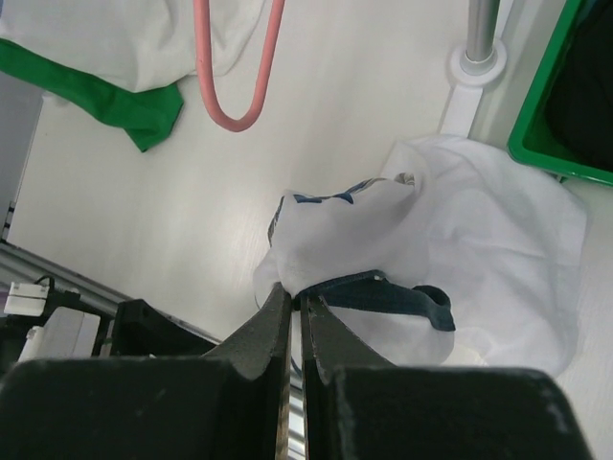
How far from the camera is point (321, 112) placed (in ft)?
1.547

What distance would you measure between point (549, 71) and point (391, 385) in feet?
1.335

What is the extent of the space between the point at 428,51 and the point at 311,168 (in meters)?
0.192

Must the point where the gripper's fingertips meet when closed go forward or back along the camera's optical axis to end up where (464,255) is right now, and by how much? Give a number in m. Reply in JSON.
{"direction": "forward", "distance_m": 0.259}

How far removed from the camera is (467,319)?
403mm

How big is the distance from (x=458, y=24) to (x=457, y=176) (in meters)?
0.178

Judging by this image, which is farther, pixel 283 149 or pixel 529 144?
pixel 283 149

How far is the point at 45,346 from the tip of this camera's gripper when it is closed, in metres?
0.144

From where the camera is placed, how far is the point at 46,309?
0.211 m

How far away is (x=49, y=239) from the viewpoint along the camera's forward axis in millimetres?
612

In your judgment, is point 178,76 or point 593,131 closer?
point 593,131

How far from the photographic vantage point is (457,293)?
40.8 centimetres

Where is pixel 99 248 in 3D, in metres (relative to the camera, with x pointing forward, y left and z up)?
(0.576, 0.320, -0.024)

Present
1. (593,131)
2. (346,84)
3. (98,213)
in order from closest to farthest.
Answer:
(593,131) < (346,84) < (98,213)

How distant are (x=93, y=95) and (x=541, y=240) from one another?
60.3 cm

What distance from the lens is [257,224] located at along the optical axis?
1.609 feet

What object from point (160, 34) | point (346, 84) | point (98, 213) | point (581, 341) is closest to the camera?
point (581, 341)

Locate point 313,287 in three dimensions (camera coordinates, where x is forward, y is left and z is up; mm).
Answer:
(129, -2, -19)

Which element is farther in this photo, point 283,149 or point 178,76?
point 178,76

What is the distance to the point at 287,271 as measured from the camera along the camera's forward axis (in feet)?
0.433

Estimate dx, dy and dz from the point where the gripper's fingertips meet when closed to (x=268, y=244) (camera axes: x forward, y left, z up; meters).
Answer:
(0.335, 0.045, 0.005)

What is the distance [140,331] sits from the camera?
0.914 ft

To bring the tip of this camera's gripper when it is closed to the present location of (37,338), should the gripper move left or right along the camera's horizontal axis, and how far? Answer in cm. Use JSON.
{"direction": "left", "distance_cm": 13.6}

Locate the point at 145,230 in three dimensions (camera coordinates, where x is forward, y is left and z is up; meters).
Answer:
(0.549, 0.237, 0.004)

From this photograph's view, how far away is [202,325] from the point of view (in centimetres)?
50.9

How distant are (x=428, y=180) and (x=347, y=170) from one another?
99 mm

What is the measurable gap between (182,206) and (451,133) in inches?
14.27
